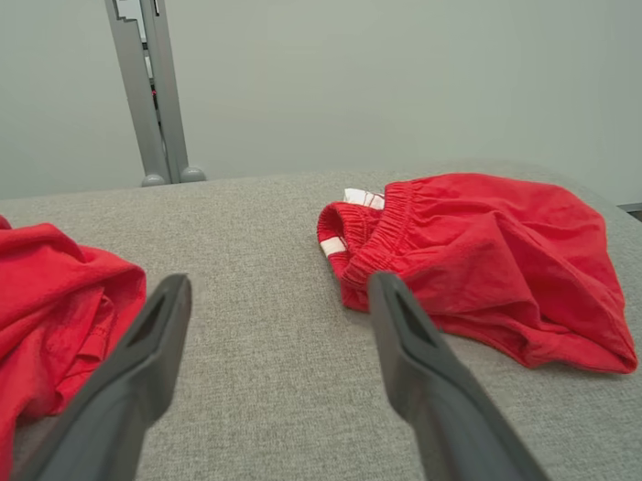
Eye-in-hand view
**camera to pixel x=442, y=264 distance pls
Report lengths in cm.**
21.6

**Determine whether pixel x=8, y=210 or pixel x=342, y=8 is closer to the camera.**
pixel x=8, y=210

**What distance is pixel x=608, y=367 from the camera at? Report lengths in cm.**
22.5

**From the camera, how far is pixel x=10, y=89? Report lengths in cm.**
53.5

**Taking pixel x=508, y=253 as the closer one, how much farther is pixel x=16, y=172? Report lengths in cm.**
36.7

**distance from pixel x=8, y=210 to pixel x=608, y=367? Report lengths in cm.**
41.3

